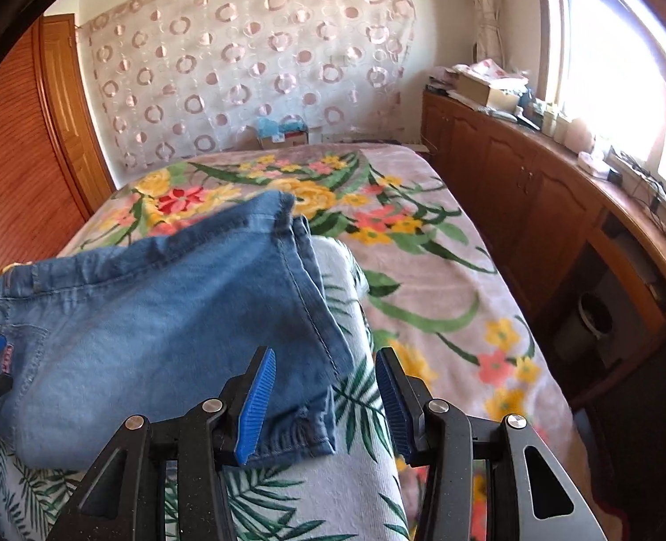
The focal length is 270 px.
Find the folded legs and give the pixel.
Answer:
[164,320]

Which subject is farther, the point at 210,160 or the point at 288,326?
the point at 210,160

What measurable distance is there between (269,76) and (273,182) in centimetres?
103.7

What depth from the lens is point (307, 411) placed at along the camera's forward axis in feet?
0.482

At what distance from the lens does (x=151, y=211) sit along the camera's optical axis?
2.719 ft

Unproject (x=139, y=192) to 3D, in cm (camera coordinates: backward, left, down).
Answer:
(-89.9, 79.6, -33.6)

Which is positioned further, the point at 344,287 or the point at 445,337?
the point at 445,337

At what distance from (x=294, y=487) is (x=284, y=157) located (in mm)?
1165

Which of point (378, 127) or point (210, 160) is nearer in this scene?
point (210, 160)

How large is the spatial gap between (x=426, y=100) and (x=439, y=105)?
177 mm

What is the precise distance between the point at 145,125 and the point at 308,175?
57.39 inches

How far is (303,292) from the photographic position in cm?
19.9

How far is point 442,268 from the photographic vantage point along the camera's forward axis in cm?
60.5

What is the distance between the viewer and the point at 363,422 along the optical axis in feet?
0.490

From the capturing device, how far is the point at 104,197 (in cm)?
150.6

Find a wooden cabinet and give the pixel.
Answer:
[526, 196]

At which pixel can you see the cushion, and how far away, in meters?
[327, 493], 0.120 meters

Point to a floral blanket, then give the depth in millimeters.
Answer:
[416,258], 632 millimeters

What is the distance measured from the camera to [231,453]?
0.058 metres

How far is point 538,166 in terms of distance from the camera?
0.781 metres

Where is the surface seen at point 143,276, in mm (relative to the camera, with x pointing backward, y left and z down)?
(-215, 179, 3)
